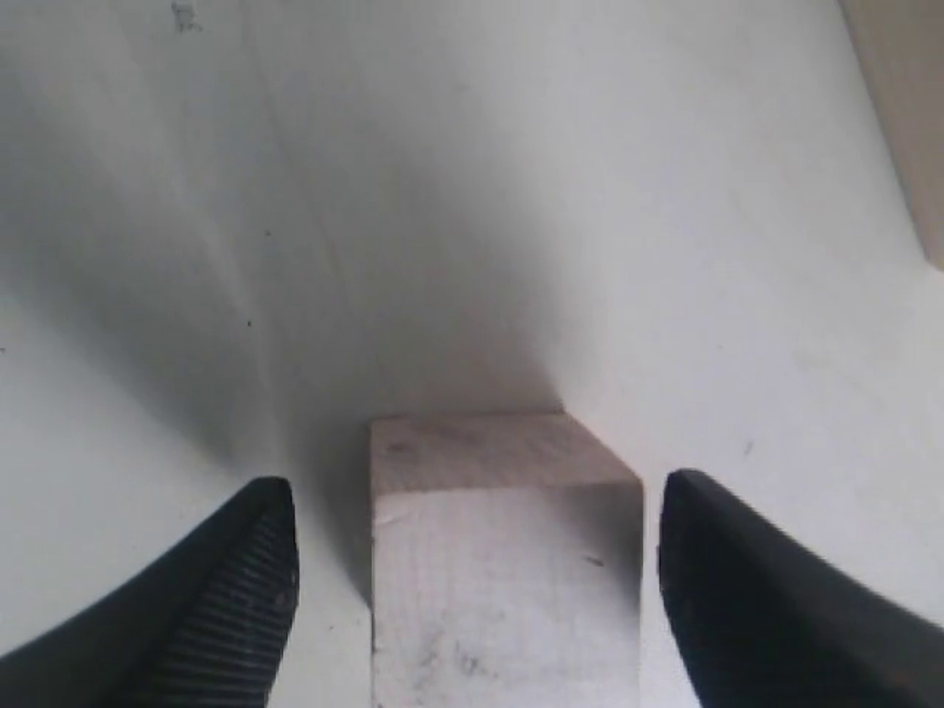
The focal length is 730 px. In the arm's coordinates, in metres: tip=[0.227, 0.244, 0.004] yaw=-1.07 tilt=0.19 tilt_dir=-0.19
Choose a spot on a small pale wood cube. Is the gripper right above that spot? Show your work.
Small pale wood cube: at (509, 515)
Spot straight below the gripper: (479, 529)
Offset right in the image ≈ 0.001 m
Offset up in the image ≈ 0.012 m
Image right, in the arm's axes = (cos(yaw), sin(yaw)) = (cos(-1.07), sin(-1.07)) = (0.480, -0.877)
Image up, in the arm's axes = (-sin(yaw), cos(yaw)) = (0.877, 0.480)
Move = offset right × image right + offset up × image up = 0.001 × (0.480, -0.877) + 0.012 × (0.877, 0.480) = (0.011, 0.005) m
Target = tip + move = (0.227, 0.244) + (0.011, 0.005) = (0.238, 0.249) m
Distance to move = √(0.011² + 0.005²) = 0.012 m
Lined up (within 0.02 m)? 0.012 < 0.02, so yes
